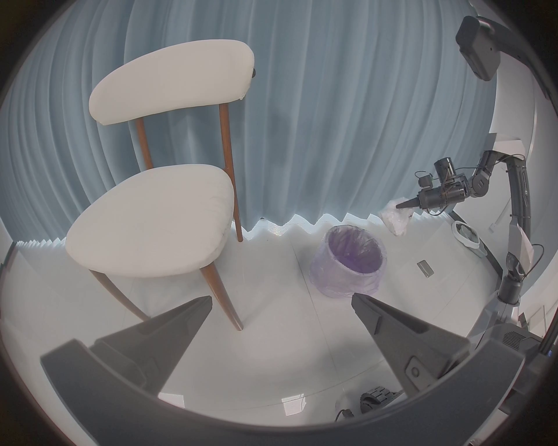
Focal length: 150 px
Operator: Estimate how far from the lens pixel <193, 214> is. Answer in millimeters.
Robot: Estimated at 226 mm.
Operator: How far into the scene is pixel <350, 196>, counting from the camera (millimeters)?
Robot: I'd say 819 mm.
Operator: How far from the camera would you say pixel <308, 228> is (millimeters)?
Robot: I'd say 899 mm.
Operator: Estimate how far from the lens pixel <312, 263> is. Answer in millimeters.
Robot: Roughly 630 mm from the viewpoint.
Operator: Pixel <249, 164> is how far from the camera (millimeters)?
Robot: About 572 mm.
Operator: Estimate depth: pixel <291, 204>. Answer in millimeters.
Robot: It's 798 mm away.
